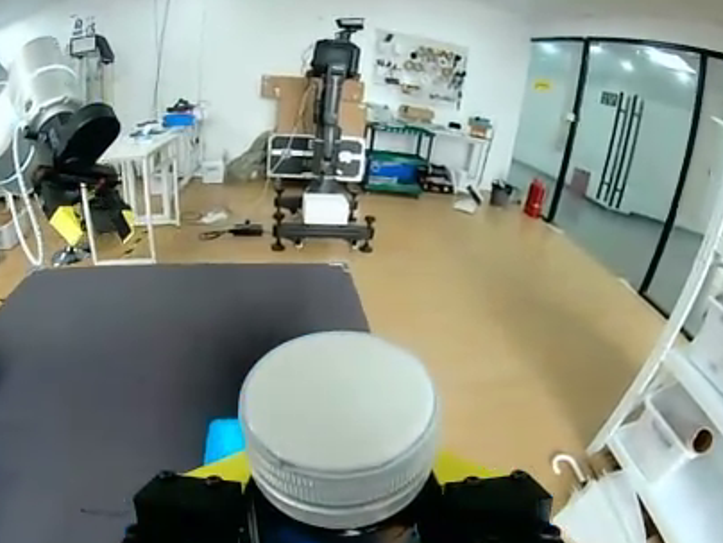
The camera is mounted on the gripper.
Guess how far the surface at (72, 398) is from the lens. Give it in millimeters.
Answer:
It's 346 millimeters away.
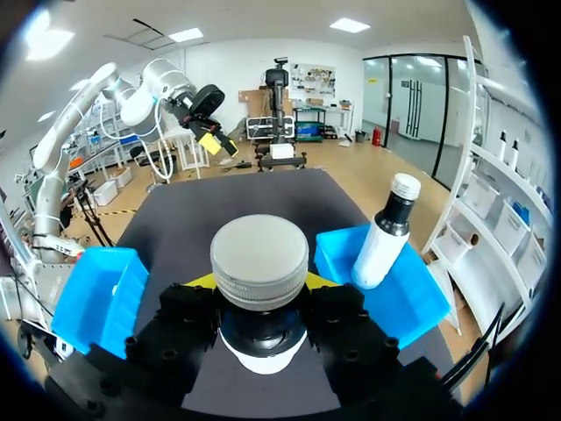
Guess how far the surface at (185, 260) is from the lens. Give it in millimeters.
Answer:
It's 350 millimeters away.
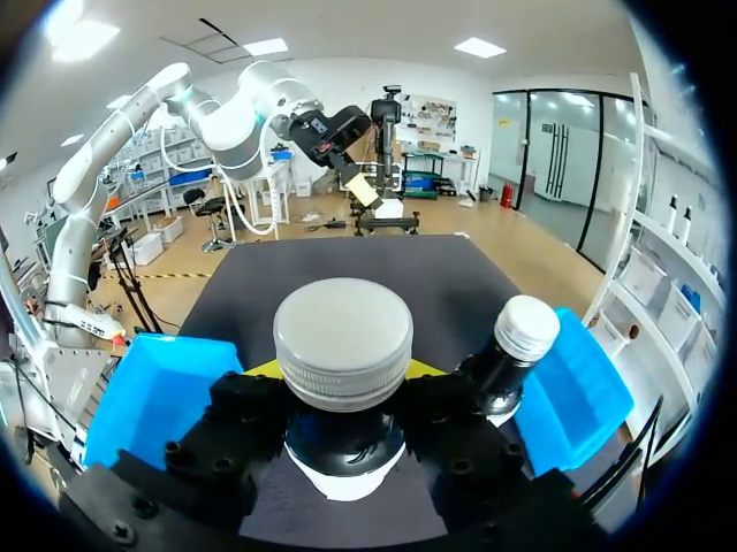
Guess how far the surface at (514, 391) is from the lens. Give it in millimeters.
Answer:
It's 123 millimeters away.
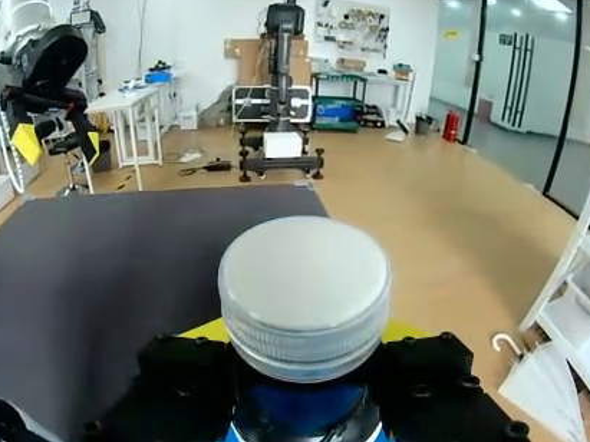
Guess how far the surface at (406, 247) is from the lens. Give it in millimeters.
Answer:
It's 1752 millimeters away.
